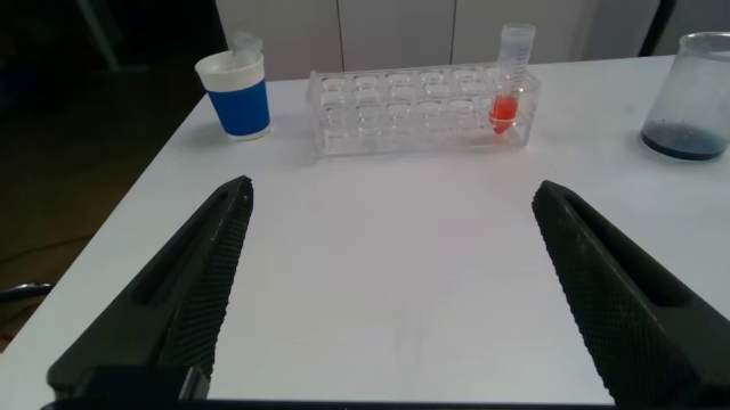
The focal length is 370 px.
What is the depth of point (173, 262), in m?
0.084
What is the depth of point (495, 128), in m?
0.405
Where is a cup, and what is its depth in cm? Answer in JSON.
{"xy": [234, 83], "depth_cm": 40.9}
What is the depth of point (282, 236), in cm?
32.7
